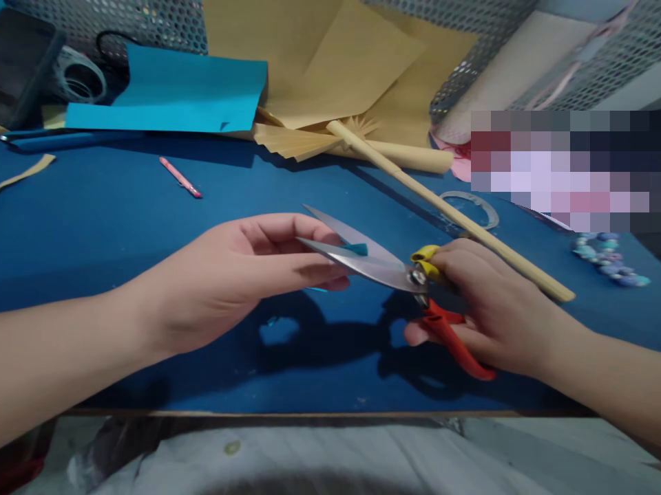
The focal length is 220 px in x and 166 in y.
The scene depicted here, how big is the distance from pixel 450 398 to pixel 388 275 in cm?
16.3

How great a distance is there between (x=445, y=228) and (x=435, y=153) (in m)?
0.159

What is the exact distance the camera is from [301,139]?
28.3 centimetres

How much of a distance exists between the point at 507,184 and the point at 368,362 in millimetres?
364

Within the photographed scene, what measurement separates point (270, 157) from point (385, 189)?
17.0 centimetres

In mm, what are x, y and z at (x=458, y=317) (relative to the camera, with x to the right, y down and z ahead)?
(86, 64, 165)

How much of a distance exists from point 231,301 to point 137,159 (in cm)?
29.2

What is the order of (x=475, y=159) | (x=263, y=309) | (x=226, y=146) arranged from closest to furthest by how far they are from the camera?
(x=263, y=309) < (x=226, y=146) < (x=475, y=159)

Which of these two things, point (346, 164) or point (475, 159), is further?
point (475, 159)

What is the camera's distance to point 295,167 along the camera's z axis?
29.5 cm

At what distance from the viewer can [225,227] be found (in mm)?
107

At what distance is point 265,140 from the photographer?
27.1cm

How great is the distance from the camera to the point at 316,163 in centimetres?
30.8

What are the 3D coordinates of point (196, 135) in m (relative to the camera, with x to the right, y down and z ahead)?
(-0.184, -0.205, 0.273)

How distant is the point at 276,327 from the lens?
0.553 feet

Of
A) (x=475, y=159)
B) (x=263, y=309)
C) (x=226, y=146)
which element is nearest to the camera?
(x=263, y=309)

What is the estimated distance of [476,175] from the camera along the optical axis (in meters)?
0.358

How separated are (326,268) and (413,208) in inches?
9.94

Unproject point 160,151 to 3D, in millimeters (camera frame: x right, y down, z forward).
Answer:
(-213, -161, 241)

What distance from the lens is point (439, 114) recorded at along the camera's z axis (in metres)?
0.478

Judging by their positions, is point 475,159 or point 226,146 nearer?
point 226,146

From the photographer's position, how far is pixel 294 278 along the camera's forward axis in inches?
3.44
